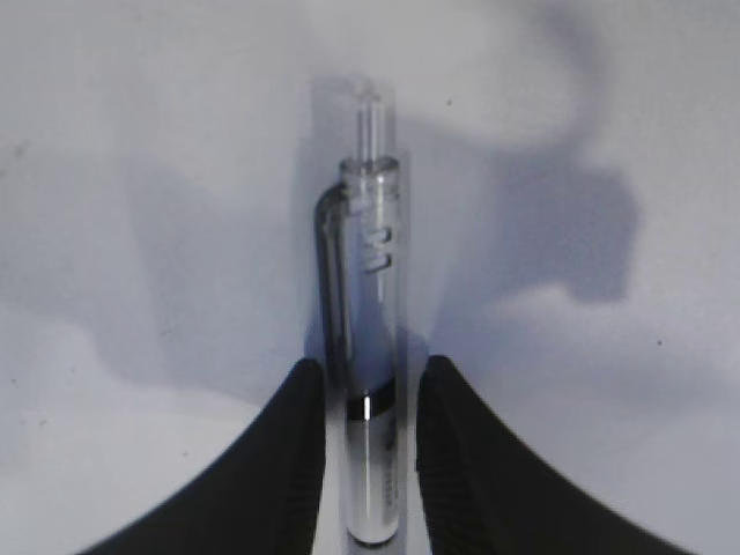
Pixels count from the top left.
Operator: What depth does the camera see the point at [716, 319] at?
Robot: The camera is 11.5 centimeters from the point at [716, 319].
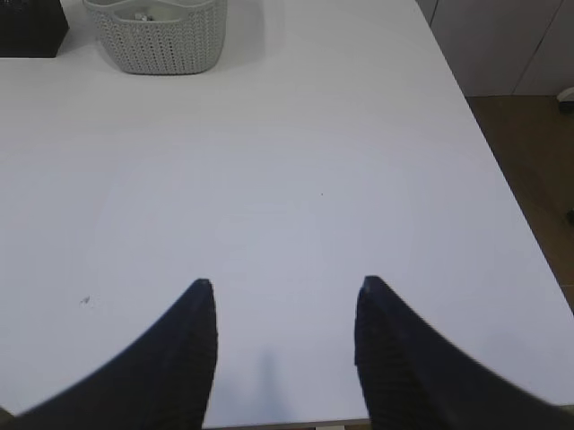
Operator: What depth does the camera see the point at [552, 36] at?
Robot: The camera is 150.5 centimeters from the point at [552, 36].
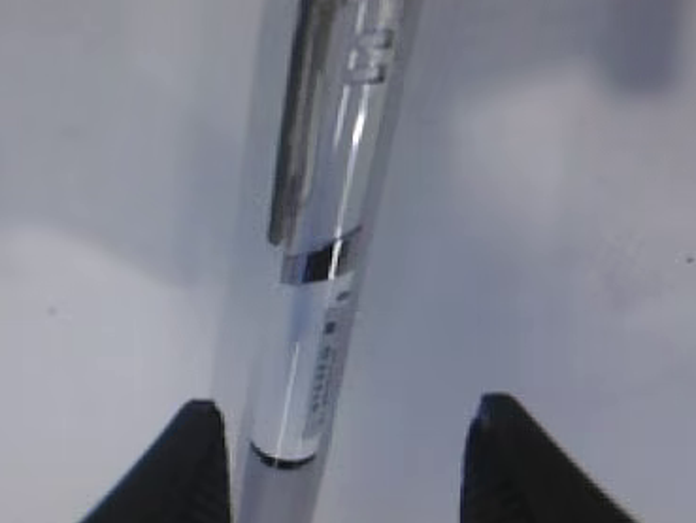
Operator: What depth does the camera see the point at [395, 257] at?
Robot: The camera is 15.3 centimeters from the point at [395, 257].
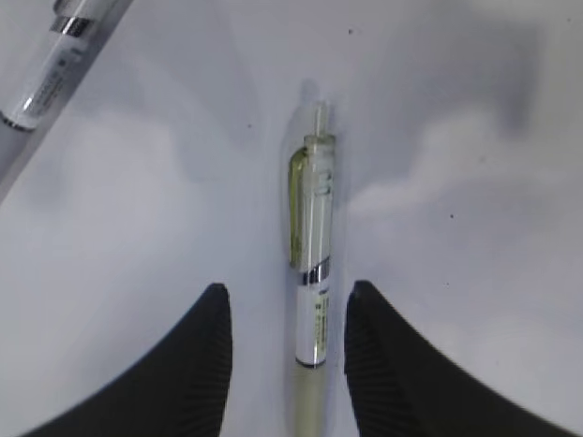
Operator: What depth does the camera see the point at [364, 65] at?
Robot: The camera is 14.9 centimeters from the point at [364, 65].
